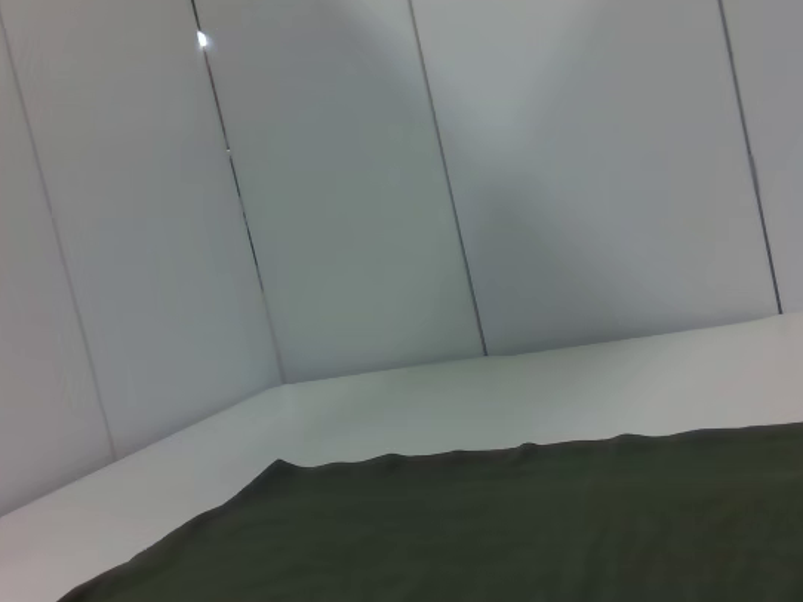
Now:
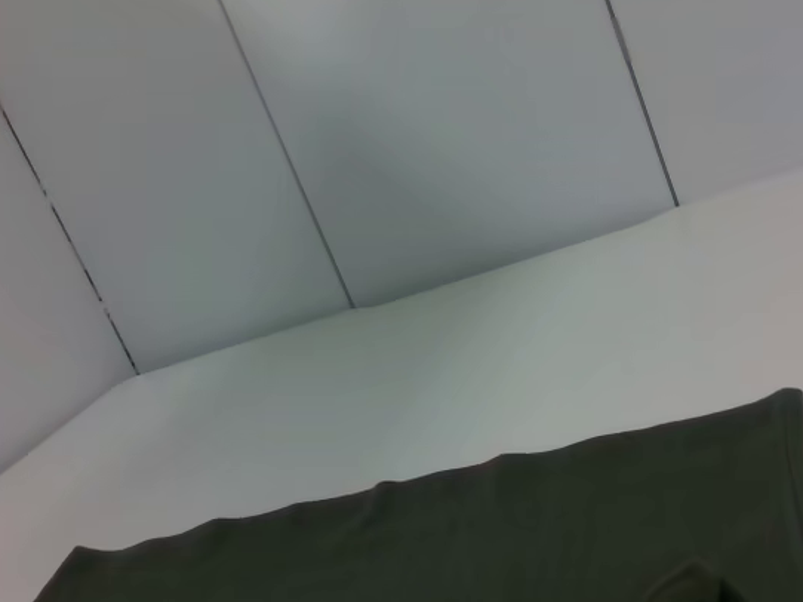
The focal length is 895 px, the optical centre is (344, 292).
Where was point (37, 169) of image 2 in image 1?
[245, 202]
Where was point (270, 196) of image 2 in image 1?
[435, 252]
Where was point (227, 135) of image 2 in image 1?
[410, 198]
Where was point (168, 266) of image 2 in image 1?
[335, 296]
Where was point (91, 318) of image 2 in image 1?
[260, 329]
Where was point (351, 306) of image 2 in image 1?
[485, 353]
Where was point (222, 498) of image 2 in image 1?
[390, 449]
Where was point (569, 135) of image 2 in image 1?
[698, 241]
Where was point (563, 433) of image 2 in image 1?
[672, 428]
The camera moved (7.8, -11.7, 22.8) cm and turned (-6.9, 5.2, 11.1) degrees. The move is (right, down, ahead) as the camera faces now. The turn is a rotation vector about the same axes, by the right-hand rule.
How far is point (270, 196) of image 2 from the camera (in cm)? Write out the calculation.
In image 1: (435, 252)
Lens distortion: small
Corrected for the turn = (435, 252) rotated by (6.9, -5.2, -11.1) degrees = (335, 135)
Parallax in x = 335 - 270 = 65 px
Pixels from centre = 335 - 344 = -9 px
Depth = (focal length * move right - pixels from centre * move ahead) / parallax = (895 * 7.8 - (-9) * 22.8) / 65 = (6981 - (-205.2)) / 65 = 7186.2 / 65 = 110.6 cm
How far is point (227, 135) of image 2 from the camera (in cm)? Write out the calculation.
In image 1: (410, 198)
Lens distortion: small
Corrected for the turn = (410, 198) rotated by (6.9, -5.2, -11.1) degrees = (299, 85)
Parallax in x = 299 - 227 = 72 px
Pixels from centre = 299 - 344 = -45 px
Depth = (focal length * move right - pixels from centre * move ahead) / parallax = (895 * 7.8 - (-45) * 22.8) / 72 = (6981 - (-1026)) / 72 = 8007 / 72 = 111.2 cm
